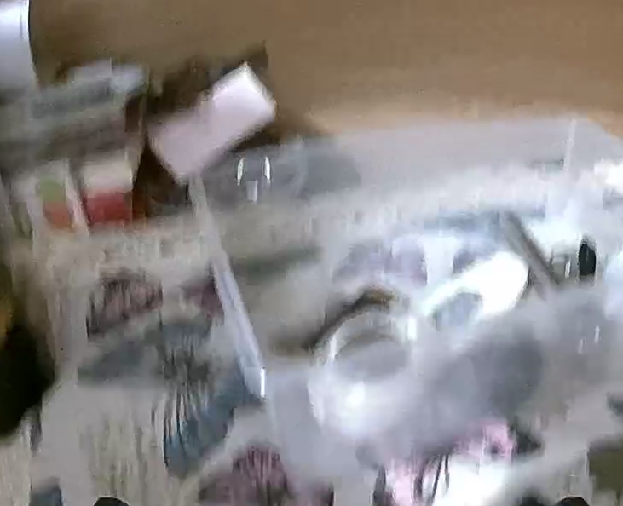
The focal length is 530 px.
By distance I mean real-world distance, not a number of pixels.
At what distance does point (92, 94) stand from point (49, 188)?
0.053m

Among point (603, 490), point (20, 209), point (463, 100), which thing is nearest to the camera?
point (603, 490)

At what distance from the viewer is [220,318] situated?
0.274 m

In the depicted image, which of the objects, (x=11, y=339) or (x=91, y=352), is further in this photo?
(x=91, y=352)

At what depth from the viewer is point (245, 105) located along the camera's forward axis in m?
0.303

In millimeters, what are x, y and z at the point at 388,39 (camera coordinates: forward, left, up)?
(374, -55, 165)

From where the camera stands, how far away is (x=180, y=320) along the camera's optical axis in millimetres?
270

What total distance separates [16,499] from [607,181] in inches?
14.90

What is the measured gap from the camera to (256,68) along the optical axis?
35.6cm

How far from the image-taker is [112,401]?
0.748ft

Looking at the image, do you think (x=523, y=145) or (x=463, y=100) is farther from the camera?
(x=463, y=100)

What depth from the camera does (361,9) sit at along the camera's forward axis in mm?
357

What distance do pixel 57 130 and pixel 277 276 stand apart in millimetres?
150

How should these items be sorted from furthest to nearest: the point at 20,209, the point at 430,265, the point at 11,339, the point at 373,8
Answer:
the point at 373,8
the point at 430,265
the point at 20,209
the point at 11,339

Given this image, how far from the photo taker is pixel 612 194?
0.300m

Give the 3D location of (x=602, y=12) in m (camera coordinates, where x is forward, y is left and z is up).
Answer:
(0.390, -0.253, 0.235)

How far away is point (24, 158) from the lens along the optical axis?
23.4cm

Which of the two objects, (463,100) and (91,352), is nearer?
(91,352)

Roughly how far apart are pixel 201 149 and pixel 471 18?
0.239 metres

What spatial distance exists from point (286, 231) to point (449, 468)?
0.570 ft

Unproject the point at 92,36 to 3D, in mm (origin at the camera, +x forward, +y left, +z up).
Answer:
(316, 148, 155)

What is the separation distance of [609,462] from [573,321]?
0.234 ft

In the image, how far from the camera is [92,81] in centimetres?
24.7
